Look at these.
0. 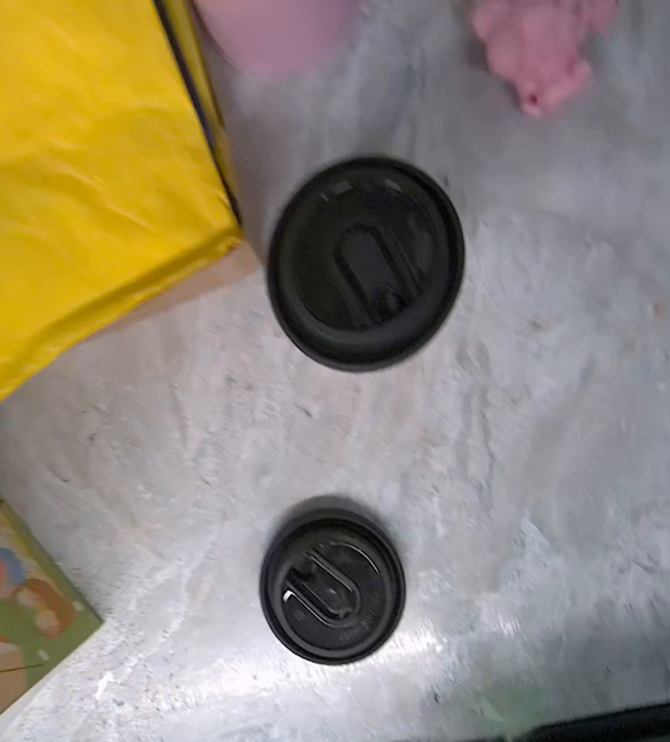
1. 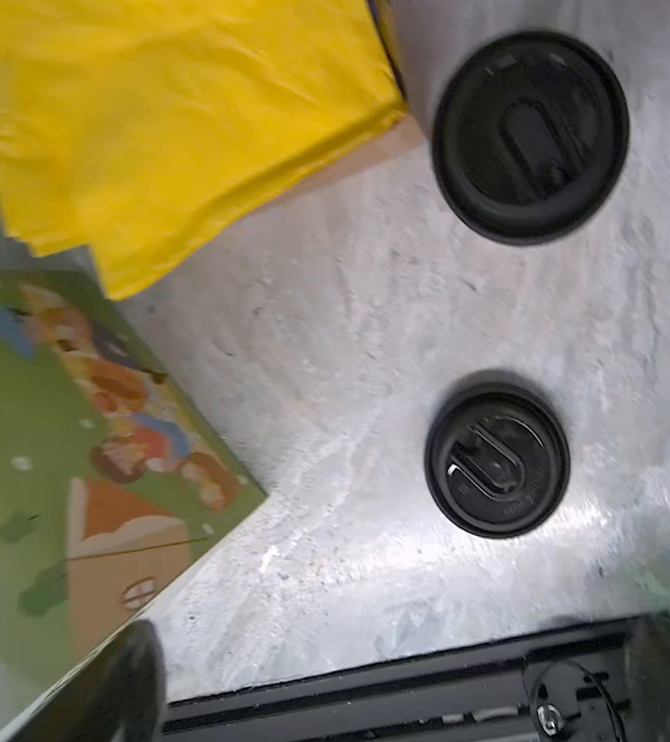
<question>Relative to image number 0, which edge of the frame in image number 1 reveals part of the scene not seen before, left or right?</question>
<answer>left</answer>
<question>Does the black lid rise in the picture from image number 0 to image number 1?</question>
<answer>yes</answer>
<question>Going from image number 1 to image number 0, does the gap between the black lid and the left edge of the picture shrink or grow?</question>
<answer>shrink</answer>
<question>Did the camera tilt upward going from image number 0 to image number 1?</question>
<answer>no</answer>
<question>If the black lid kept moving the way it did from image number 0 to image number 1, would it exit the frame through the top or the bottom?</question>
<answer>the top</answer>
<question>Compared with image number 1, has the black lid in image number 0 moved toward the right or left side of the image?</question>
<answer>left</answer>
